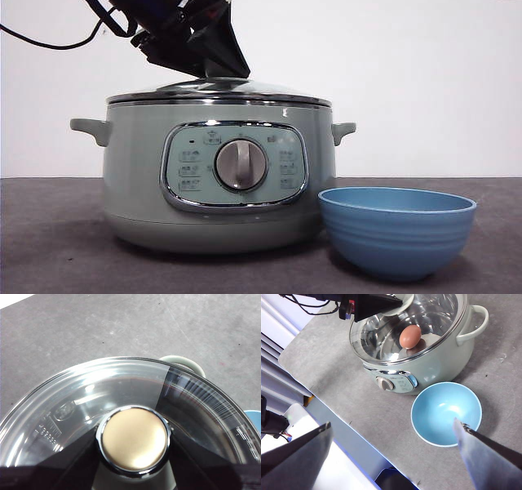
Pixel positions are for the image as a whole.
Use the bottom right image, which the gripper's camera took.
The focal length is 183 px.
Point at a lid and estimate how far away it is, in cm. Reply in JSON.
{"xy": [379, 331], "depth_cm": 43.3}
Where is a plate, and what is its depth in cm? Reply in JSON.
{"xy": [446, 413], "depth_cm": 36.7}
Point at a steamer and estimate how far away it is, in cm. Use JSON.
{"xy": [436, 363], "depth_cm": 32.1}
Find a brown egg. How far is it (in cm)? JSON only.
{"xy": [409, 336], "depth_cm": 39.2}
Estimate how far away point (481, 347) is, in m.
0.415
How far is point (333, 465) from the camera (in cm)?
42.6
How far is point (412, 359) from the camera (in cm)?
30.4
